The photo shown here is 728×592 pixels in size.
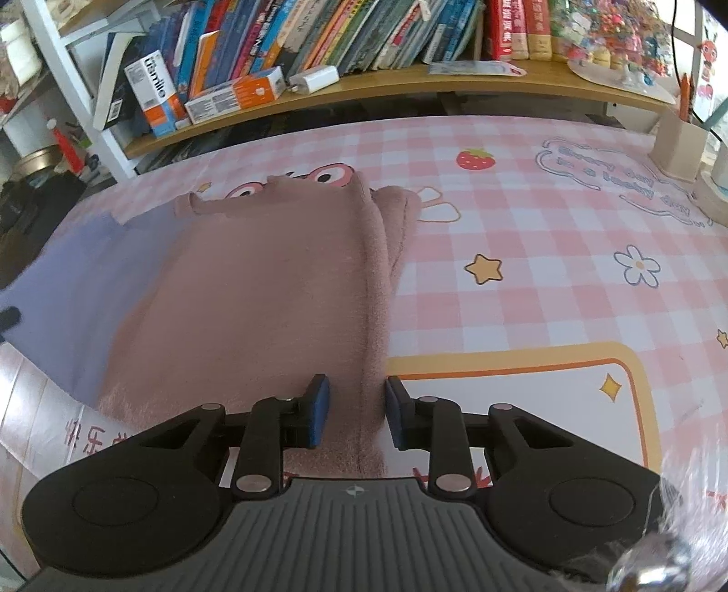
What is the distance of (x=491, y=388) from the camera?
6.54 inches

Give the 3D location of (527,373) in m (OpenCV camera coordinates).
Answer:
(0.095, 0.038, 0.165)

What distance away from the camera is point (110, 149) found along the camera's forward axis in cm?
43.3

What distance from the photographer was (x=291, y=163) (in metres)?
0.349

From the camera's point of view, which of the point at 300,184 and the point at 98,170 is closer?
the point at 300,184

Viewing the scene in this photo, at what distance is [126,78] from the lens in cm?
36.0

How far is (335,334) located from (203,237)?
0.145m

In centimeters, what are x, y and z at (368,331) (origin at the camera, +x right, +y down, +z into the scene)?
(0.8, 1.3, 16.1)

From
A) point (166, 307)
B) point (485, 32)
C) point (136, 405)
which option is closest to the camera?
point (136, 405)

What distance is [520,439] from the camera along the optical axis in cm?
6.7

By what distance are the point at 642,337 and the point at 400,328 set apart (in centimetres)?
16.1

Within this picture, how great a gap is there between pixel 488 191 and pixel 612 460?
0.249 m

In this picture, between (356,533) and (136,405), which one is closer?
(356,533)

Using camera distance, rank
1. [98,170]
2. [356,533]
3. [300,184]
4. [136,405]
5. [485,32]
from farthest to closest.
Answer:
[98,170]
[485,32]
[300,184]
[136,405]
[356,533]

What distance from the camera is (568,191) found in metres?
0.240

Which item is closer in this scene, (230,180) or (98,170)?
(230,180)

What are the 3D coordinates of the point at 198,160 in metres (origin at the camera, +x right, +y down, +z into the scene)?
(-0.222, -0.206, 0.427)

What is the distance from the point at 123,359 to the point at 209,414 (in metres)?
0.159

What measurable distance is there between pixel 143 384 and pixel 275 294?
103 mm

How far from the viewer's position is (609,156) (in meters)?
0.263

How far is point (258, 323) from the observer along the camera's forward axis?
0.591ft

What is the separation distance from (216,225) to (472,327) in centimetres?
19.8

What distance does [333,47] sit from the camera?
374 mm
